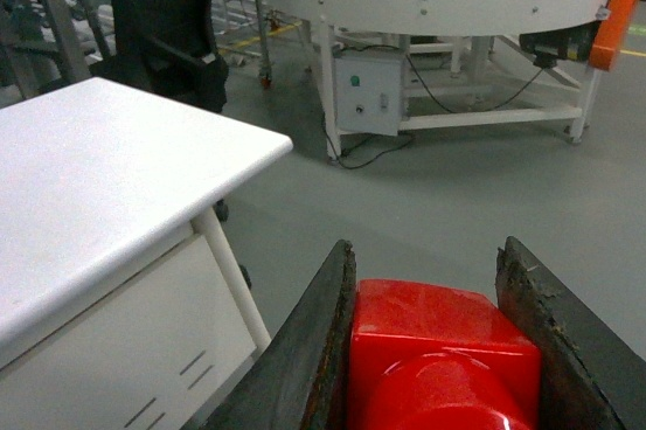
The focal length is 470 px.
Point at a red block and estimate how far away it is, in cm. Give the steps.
Pixel: (437, 356)
Endpoints: (351, 354), (539, 354)
Size in the image = 539 − 351 = 188 px
Actual size ≈ 3.2 cm
Depth = focal length × actual size / size in the image = 470 × 3.2 / 188 = 8.0 cm
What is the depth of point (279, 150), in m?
0.673
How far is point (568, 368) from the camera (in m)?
0.070
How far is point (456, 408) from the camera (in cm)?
6.4
